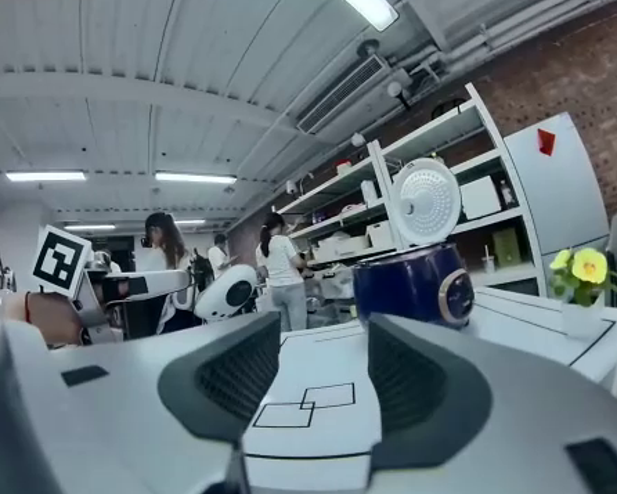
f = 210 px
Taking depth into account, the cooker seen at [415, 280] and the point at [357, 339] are 0.289 m apart.
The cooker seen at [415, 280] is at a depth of 0.376 m.
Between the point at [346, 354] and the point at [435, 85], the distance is 2.520 m.
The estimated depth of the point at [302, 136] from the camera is 2.853 m.
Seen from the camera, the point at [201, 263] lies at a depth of 1.277 m.
